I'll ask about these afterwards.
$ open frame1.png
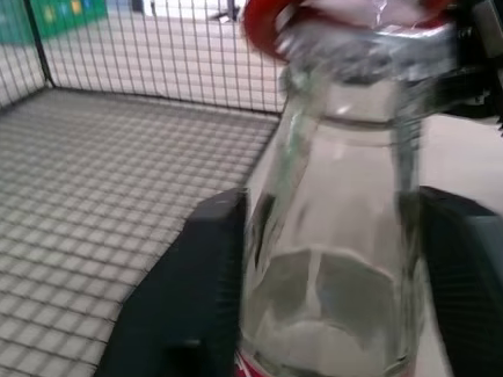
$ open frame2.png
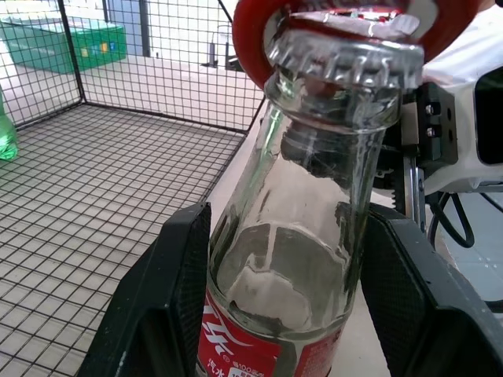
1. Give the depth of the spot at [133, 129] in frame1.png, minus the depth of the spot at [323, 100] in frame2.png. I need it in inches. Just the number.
14.1
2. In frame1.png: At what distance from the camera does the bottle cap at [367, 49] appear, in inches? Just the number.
2.9
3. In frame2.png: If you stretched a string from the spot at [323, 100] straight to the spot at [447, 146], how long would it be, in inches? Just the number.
4.2
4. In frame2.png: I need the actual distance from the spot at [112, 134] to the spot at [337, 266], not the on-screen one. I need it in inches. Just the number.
15.2
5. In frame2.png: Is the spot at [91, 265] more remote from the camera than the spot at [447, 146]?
Yes
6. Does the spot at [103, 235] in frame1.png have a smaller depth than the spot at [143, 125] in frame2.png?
Yes
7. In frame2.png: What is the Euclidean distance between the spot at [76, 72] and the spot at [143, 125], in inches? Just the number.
5.3
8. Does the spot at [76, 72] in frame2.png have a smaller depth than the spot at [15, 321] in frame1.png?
No
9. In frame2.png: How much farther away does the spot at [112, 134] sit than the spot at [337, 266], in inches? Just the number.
12.4
